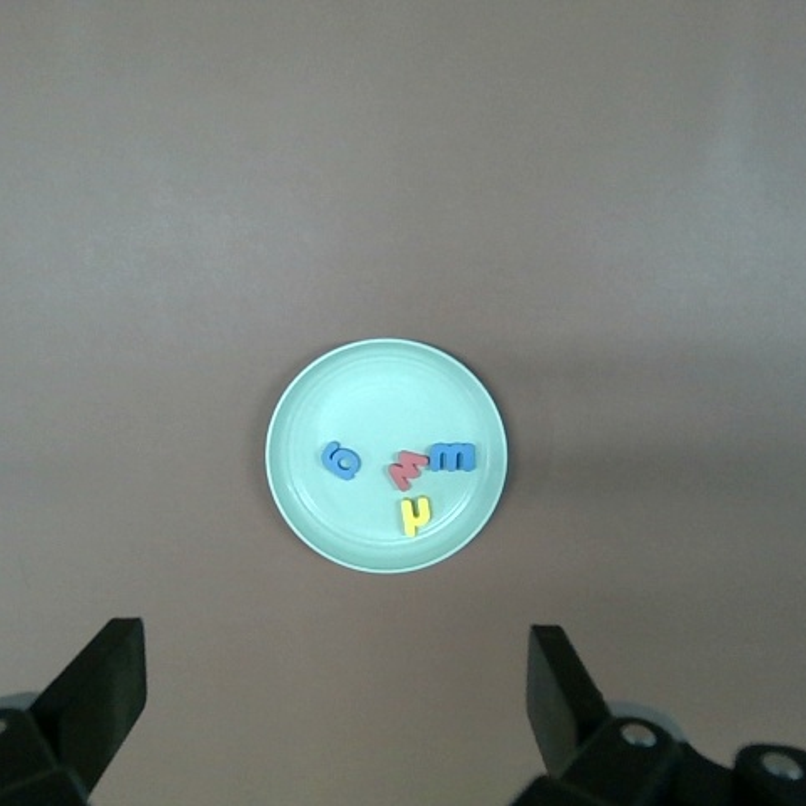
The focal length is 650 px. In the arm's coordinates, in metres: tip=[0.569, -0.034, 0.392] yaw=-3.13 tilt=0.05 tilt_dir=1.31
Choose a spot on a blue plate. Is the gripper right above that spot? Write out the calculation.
Blue plate: pixel (380, 398)
Where the gripper would land: (373, 421)
Error right in the picture ~ 0.006 m
Error up in the picture ~ 0.020 m
Picture right, in the arm's axes = (cos(yaw), sin(yaw)) = (cos(-3.13), sin(-3.13)) = (-1.000, -0.012)
Picture up, in the arm's axes = (-sin(yaw), cos(yaw)) = (0.012, -1.000)
Move = error right * picture right + error up * picture up = 0.006 * (-1.000, -0.012) + 0.020 * (0.012, -1.000) = (-0.006, -0.020) m
Target = tip + move = (0.569, -0.034) + (-0.006, -0.020) = (0.563, -0.054) m
Length of the move = sqrt((-0.006)**2 + (-0.020)**2) = 0.021 m
Lined up (within 0.02 m)? 0.021 >= 0.02, so no
